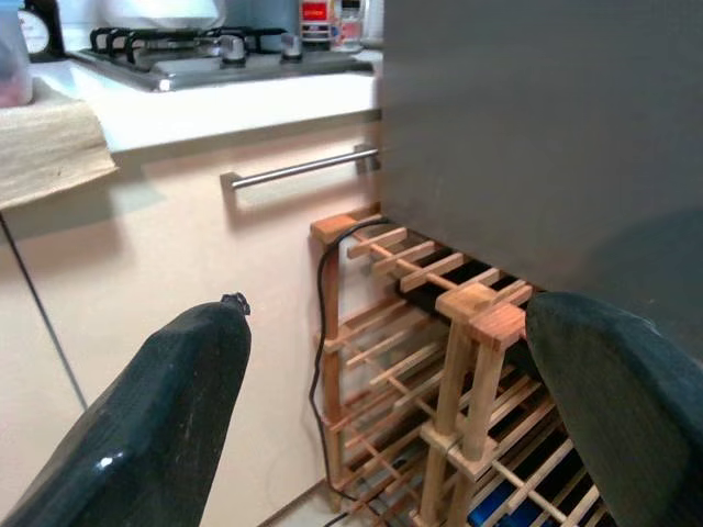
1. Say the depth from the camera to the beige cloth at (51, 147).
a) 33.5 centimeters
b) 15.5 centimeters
a
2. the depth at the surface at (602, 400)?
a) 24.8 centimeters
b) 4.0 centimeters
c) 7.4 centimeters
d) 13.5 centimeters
c
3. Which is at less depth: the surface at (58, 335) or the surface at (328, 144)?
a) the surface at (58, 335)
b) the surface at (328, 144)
a
